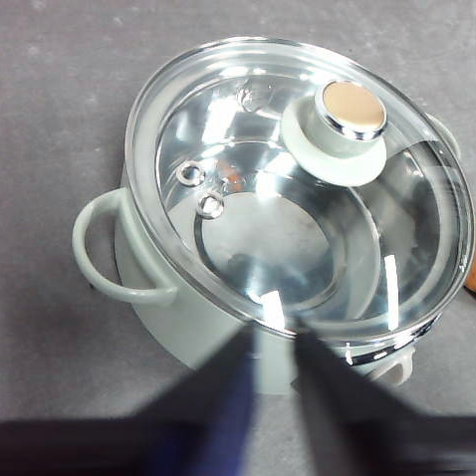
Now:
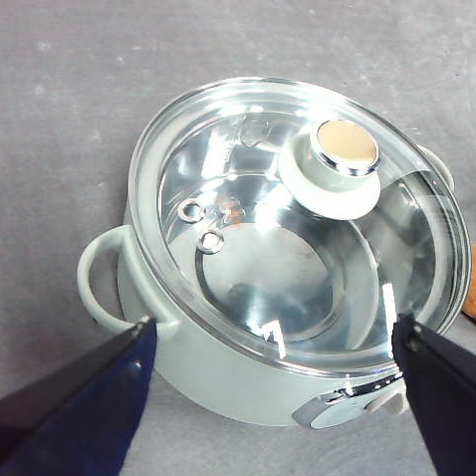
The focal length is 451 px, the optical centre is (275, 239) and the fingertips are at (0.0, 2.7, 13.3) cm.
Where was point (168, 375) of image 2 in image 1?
[167, 343]
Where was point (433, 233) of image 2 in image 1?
[439, 205]
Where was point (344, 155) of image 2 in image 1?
[350, 117]
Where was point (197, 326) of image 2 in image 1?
[197, 293]
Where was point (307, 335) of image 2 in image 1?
[308, 304]
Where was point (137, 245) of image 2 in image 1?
[135, 209]
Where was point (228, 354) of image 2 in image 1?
[228, 321]
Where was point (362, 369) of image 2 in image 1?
[363, 339]
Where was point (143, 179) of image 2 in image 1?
[141, 140]
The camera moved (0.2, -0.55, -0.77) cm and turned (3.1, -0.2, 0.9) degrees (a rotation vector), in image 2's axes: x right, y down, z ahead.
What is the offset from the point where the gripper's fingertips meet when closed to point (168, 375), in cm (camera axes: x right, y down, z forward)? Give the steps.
In image 1: (167, 343)
Lens distortion: small
Without the rotation = (167, 343) rotated by (-3.1, 0.2, -0.9) degrees = (169, 371)
Disparity in y = 371 - 375 = -4 px, too small to triangulate
Depth ≈ 31.1 cm
Right of the camera = (x - centre x) · depth / focal length = (168 - 275) · 31.1 / 451 = -7.4 cm
Down from the camera = (y - centre y) · depth / focal length = (375 - 239) · 31.1 / 451 = 9.4 cm
Offset = (right, down, depth) - fingertips = (-7.4, 9.4, 31.1) - (0.0, 2.7, 13.3) = (-7.4, 6.7, 17.8) cm
Is that point where the fingertips would close? no
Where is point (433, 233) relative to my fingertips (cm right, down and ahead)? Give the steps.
In image 1: (439, 205)
Lens distortion: small
Without the rotation = (439, 205) rotated by (-3.1, 0.2, -0.9) degrees = (440, 227)
Disparity in x = 440 - 433 = 7 px, too small to triangulate
Depth ≈ 35.1 cm
Right of the camera = (x - centre x) · depth / focal length = (433 - 275) · 35.1 / 451 = 12.3 cm
Down from the camera = (y - centre y) · depth / focal length = (233 - 239) · 35.1 / 451 = -0.5 cm
Offset = (right, down, depth) - fingertips = (12.3, -0.5, 35.1) - (0.0, 2.7, 13.3) = (12.3, -3.2, 21.8) cm
Is that point where the fingertips would close? no
